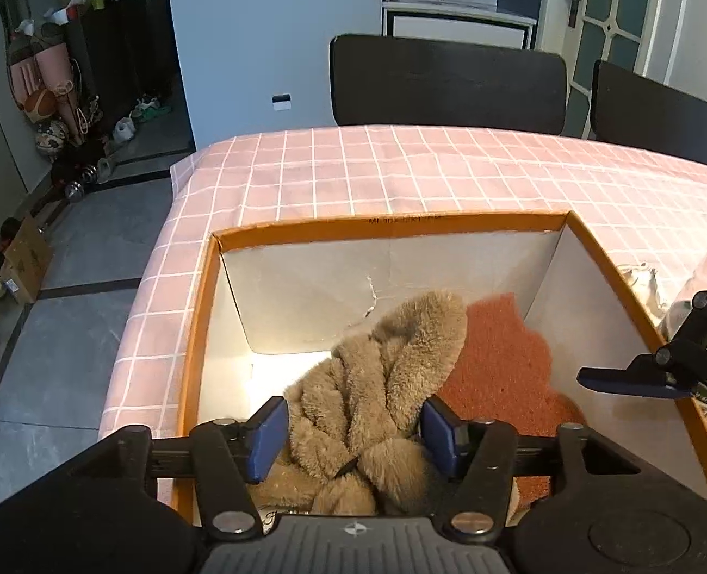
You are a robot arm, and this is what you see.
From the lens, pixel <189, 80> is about 159 cm away.
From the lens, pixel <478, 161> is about 49 cm away.
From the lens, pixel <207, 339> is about 17 cm away.
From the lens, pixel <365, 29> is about 151 cm away.
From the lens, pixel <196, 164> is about 51 cm away.
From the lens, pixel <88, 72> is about 195 cm away.
